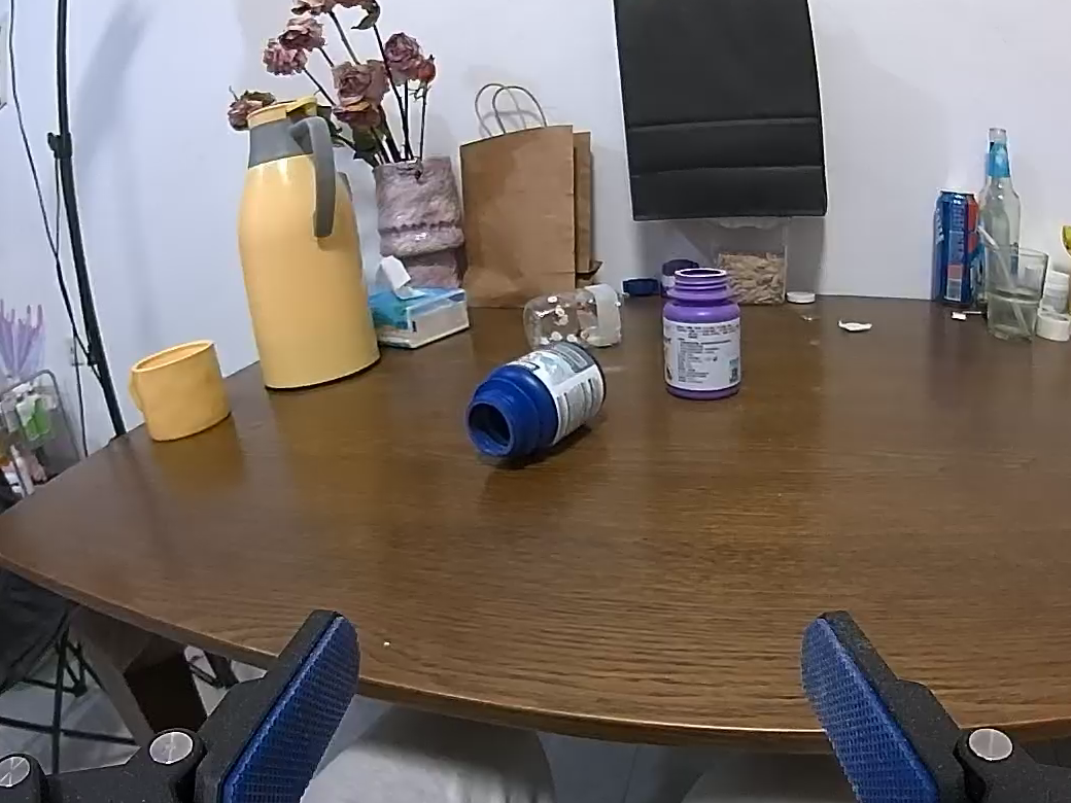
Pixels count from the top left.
For my lab report, what is the width of the purple bottle?
Answer: 6.1 cm
If I'm looking through this camera, how far away is the purple bottle?
Answer: 47.8 cm
What would the purple bottle measure tip to tip?
Answer: 10.6 cm
